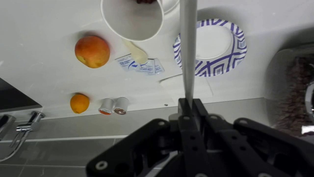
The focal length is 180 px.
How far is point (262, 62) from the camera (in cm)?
43.3
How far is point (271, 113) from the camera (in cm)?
47.4
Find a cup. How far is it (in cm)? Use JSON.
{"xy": [133, 20], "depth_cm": 30.4}
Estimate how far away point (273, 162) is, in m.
0.103
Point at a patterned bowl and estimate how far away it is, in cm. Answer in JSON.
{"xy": [239, 46], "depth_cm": 37.7}
